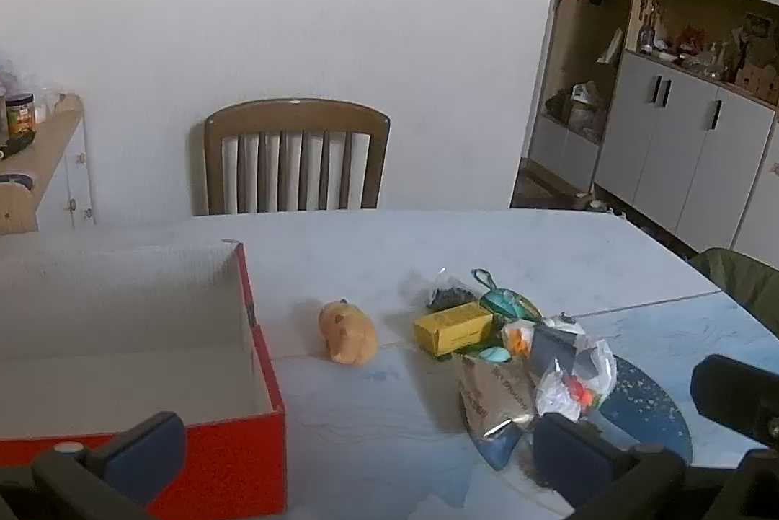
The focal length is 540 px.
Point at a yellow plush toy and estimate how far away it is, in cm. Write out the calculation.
Position in the image: (348, 332)
Edge pixels: (337, 302), (361, 364)
Apparent span = √((361 - 337)² + (364 - 302)²) = 66 px
Physical span ≈ 6.2 cm
Depth = focal length · physical span / apparent span = 540 · 6.2 / 66 = 50.7 cm
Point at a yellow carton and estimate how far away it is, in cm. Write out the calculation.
Position in the image: (444, 332)
Edge pixels: (417, 340), (493, 317)
Apparent span = √((493 - 417)² + (340 - 317)²) = 79 px
Physical span ≈ 7.5 cm
Depth = focal length · physical span / apparent span = 540 · 7.5 / 79 = 51.3 cm
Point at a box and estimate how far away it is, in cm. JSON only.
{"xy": [40, 351], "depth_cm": 43.5}
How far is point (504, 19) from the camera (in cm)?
118.5
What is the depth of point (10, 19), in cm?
61.3
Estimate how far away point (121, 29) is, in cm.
92.5
